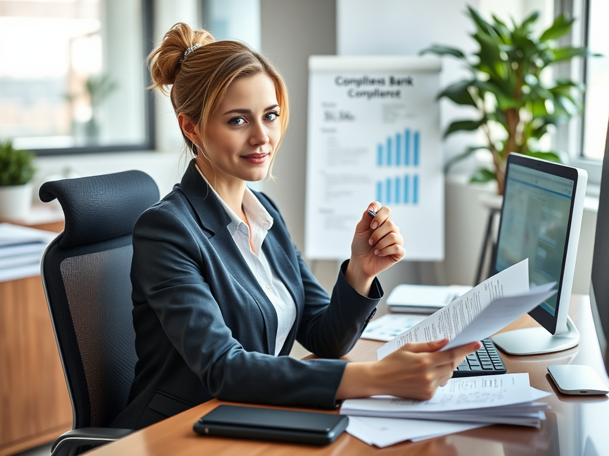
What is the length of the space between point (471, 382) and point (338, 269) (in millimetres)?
2032

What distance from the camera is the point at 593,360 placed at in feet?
4.11

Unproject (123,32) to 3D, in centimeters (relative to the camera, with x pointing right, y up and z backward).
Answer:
(-120, 130, -413)

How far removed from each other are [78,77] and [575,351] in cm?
357

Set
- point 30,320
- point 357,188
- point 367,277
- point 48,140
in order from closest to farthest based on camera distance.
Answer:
1. point 367,277
2. point 30,320
3. point 357,188
4. point 48,140

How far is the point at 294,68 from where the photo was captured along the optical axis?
3125mm

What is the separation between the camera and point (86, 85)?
4.03 meters

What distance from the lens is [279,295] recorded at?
1.41 meters

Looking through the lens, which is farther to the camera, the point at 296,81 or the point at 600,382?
the point at 296,81

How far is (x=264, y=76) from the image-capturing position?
1.35m

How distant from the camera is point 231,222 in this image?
4.40 ft

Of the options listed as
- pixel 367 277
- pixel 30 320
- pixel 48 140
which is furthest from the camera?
pixel 48 140

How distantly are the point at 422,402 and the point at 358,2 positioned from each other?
2412 mm

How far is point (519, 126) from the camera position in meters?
2.72

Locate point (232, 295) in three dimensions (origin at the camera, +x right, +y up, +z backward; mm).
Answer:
(-143, -134, -1231)

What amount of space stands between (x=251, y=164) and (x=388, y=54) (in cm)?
194

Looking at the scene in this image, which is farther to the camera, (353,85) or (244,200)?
(353,85)

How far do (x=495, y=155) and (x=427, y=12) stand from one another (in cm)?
88

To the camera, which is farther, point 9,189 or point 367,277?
point 9,189

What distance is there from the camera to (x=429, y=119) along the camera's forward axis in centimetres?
287

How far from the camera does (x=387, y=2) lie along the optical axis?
3023mm

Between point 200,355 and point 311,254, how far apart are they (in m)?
1.84

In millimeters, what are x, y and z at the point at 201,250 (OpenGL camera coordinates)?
(-200, -43, -1208)
